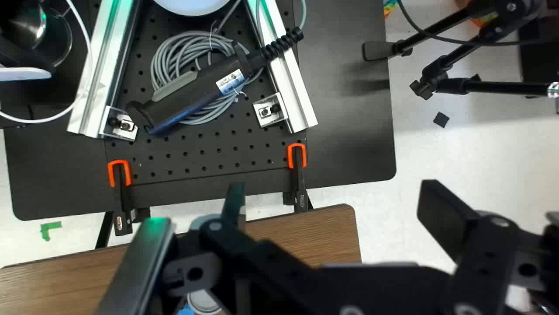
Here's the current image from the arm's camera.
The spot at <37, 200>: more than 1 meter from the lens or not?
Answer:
no
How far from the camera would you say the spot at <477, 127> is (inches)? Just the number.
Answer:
55.3
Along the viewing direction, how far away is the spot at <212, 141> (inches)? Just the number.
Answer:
19.4
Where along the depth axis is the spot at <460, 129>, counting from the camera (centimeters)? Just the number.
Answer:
139.7
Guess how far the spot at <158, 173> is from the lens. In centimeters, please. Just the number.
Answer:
48.6
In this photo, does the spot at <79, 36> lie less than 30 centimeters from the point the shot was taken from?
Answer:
no
